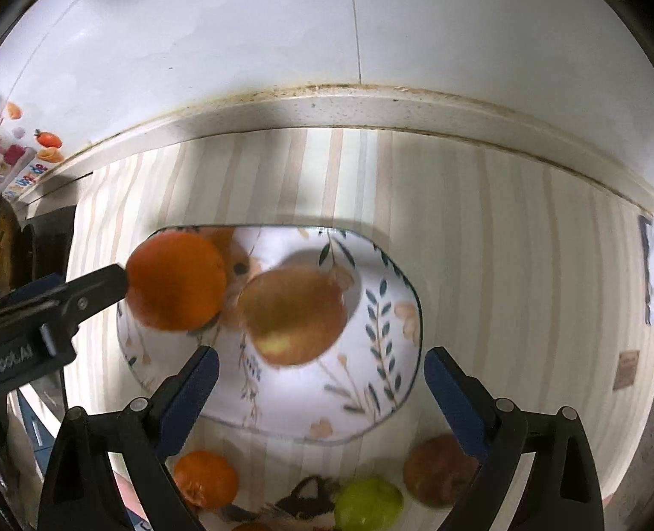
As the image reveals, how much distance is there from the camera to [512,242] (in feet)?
0.630

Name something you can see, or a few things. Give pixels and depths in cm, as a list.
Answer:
- white tiled wall [365,49]: 14.7 cm
- leaf-patterned plate [386,326]: 18.3 cm
- striped counter covering [493,263]: 19.2 cm

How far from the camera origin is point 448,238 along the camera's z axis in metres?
0.201

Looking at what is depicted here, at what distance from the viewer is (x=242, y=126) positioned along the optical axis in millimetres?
236

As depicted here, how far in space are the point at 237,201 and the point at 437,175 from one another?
184 millimetres

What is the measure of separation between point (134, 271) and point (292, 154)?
0.170 meters

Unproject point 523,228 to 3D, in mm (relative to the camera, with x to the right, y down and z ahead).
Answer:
(180, -35, 192)

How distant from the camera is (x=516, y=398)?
0.168m

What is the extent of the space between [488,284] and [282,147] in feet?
0.729

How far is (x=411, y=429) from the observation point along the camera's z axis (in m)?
0.178

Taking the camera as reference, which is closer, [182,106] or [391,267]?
[391,267]

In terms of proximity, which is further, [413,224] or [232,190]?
[232,190]

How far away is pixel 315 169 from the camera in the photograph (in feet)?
0.741

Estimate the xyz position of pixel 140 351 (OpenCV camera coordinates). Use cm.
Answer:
(-18.3, 8.3, 20.2)

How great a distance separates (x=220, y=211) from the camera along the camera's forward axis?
0.232m

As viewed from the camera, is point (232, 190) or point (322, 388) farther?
point (232, 190)

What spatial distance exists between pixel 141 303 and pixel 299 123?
210 millimetres

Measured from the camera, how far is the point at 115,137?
0.234m
